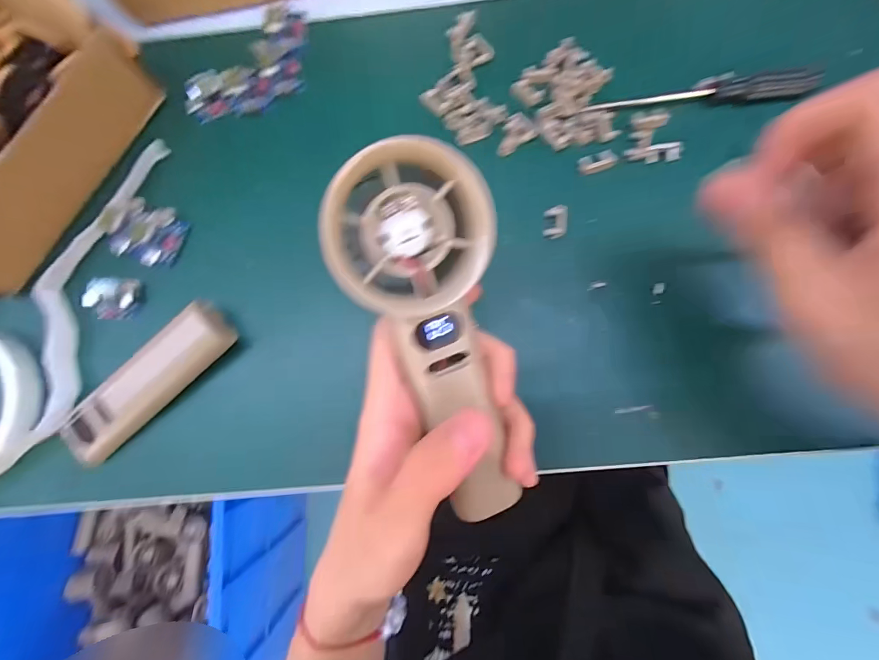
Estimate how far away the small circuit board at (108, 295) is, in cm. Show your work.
Endpoints: (80, 298), (143, 298)
Real span ≈ 3.8 cm
Apparent span = 143 - 80 = 63 px
Focal length ≈ 400 px
Distance = focal length * real span / apparent span = 400 * 3.8 / 63 = 24.1 cm
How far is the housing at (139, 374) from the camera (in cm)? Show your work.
Endpoints: (70, 451), (222, 315)
Real span ≈ 11.7 cm
Apparent span = sqrt((222 - 70)^2 + (451 - 315)^2) = 204 px
Distance = focal length * real span / apparent span = 400 * 11.7 / 204 = 22.9 cm
